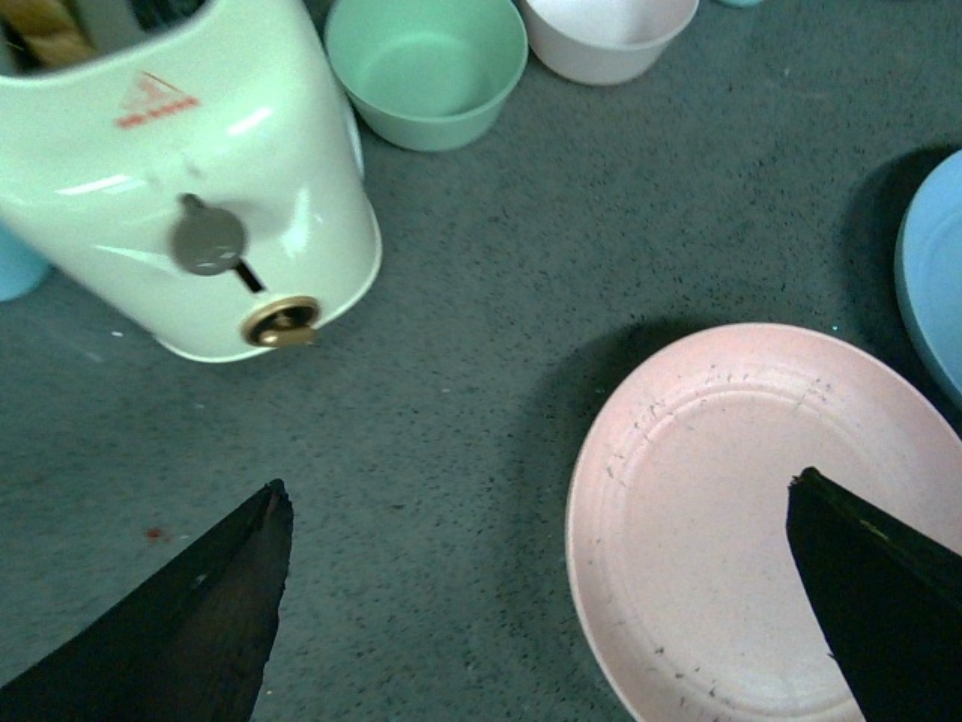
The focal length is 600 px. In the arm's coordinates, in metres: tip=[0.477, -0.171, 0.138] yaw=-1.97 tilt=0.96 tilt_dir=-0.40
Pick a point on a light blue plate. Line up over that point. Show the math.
Light blue plate: at (929, 236)
Where the gripper would land: (486, 597)
Gap right in the picture ≈ 0.273 m
Gap up in the picture ≈ 0.214 m
Picture right, in the arm's axes = (cos(yaw), sin(yaw)) = (cos(-1.97), sin(-1.97)) = (-0.389, -0.921)
Picture up, in the arm's axes = (-sin(yaw), cos(yaw)) = (0.921, -0.389)
Move = gap right × picture right + gap up × picture up = 0.273 × (-0.389, -0.921) + 0.214 × (0.921, -0.389) = (0.091, -0.335) m
New position = tip + move = (0.477, -0.171) + (0.091, -0.335) = (0.568, -0.506) m
Length of the move = √(0.091² + (-0.335)²) = 0.347 m
Lined up before moving (within 0.02 m)? 0.347 ≥ 0.02, so no
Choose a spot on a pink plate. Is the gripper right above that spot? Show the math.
Pink plate: at (696, 615)
Where the gripper would land: (486, 597)
Gap right in the picture ≈ 0.105 m
Gap up in the picture ≈ -0.007 m
Picture right, in the arm's axes = (cos(yaw), sin(yaw)) = (cos(-1.97), sin(-1.97)) = (-0.389, -0.921)
Picture up, in the arm's axes = (-sin(yaw), cos(yaw)) = (0.921, -0.389)
Move = gap right × picture right + gap up × picture up = 0.105 × (-0.389, -0.921) + (-0.007) × (0.921, -0.389) = (-0.047, -0.094) m
New position = tip + move = (0.477, -0.171) + (-0.047, -0.094) = (0.430, -0.265) m
Length of the move = √((-0.047)² + (-0.094)²) = 0.105 m
Lined up (within 0.02 m)? 0.105 ≥ 0.02, so no
